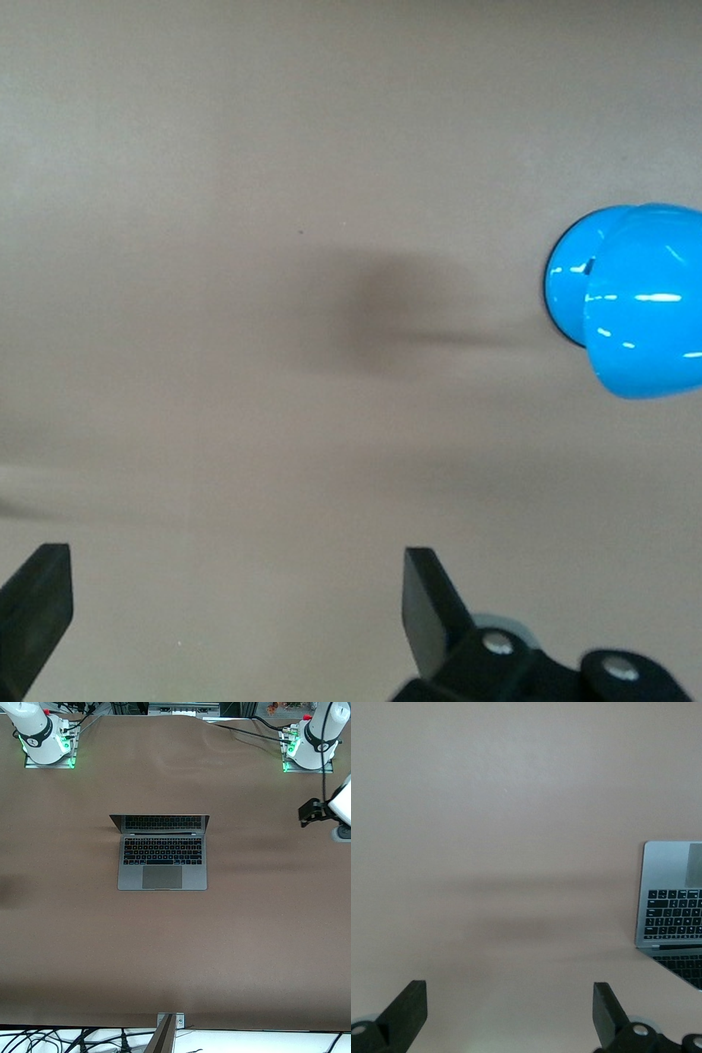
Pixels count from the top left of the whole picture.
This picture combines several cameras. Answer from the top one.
Q: Find the gripper displacement, left-right and up-down in the camera view, that aligns it with the lamp at (648, 299).
A: right 8 in; down 3 in
B: left 8 in; down 3 in
C: right 8 in; up 3 in
D: left 8 in; up 3 in
A: C
Q: If the gripper moves 3.6 in in the direction it points, is it still short of the lamp at (648, 299), or not?
A: Yes
B: No
A: A
